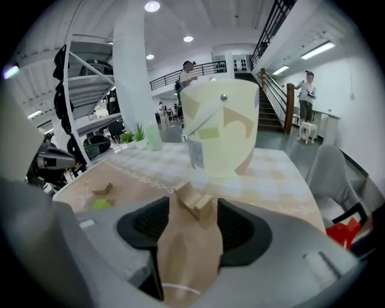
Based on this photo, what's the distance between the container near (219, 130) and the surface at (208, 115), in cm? 3.0 centimeters
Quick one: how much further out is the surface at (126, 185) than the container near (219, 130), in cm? 5.8 centimeters
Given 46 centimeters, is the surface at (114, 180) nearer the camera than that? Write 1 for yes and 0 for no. 1
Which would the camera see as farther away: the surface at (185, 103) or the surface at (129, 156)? the surface at (129, 156)
